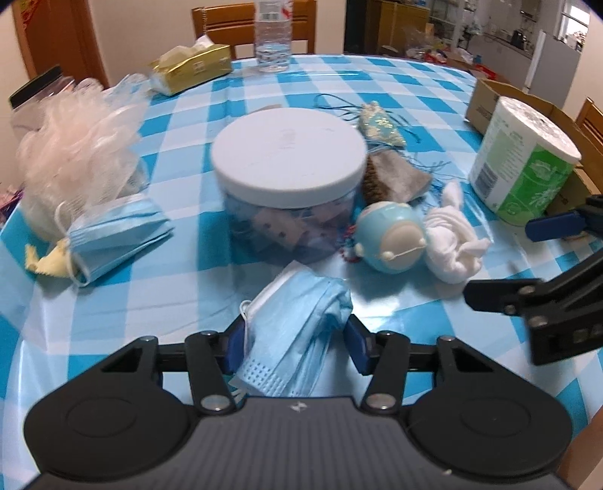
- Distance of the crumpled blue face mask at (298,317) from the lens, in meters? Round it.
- The camera is 0.13 meters from the crumpled blue face mask at (298,317).
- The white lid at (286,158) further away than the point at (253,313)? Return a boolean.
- true
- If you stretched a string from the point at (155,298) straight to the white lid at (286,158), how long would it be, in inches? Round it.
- 5 inches
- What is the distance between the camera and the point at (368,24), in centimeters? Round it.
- The camera is 273 centimeters from the point at (368,24).
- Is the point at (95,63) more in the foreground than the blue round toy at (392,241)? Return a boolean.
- false
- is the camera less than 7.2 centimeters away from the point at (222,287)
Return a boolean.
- false
